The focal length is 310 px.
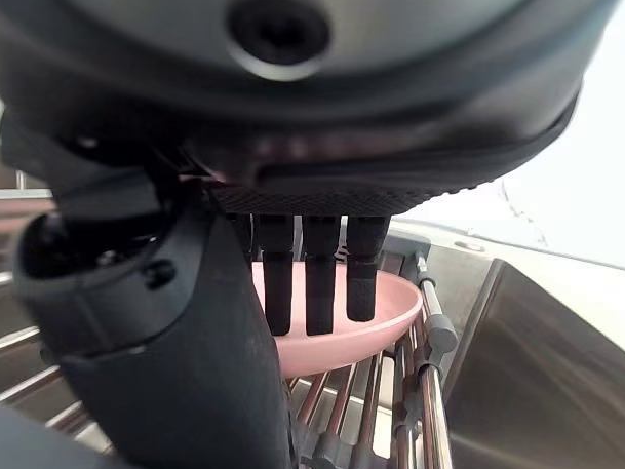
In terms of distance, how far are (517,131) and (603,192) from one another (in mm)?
467

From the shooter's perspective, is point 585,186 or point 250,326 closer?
point 250,326

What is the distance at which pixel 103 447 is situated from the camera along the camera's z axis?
0.423 ft

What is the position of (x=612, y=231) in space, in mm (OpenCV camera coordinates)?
(377, -3, 396)

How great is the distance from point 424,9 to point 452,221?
45.1cm

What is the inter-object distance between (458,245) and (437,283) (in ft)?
0.162

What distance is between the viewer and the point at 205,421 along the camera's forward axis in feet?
0.194

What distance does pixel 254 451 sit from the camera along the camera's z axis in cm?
7.0

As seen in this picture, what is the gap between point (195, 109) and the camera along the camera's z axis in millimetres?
46

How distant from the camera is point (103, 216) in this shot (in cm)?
5.1

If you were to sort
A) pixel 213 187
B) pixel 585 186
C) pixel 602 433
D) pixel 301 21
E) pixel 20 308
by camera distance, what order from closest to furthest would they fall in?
1. pixel 301 21
2. pixel 213 187
3. pixel 602 433
4. pixel 20 308
5. pixel 585 186

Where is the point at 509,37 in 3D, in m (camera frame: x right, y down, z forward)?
(0.026, -0.026, 0.043)

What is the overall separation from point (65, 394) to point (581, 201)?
54.4 cm

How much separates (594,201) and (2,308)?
586 millimetres

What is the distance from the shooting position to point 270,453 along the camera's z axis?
0.075 metres

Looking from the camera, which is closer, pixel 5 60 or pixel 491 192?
pixel 5 60

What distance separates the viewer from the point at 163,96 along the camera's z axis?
0.147 feet

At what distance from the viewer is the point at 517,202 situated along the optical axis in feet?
1.379

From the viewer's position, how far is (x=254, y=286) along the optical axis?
2.92 inches

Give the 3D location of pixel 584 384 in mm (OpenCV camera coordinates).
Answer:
(133, 73, 150)

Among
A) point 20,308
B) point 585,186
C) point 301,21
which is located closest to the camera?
point 301,21

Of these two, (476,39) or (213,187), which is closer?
(476,39)

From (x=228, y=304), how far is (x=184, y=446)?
2.9 cm
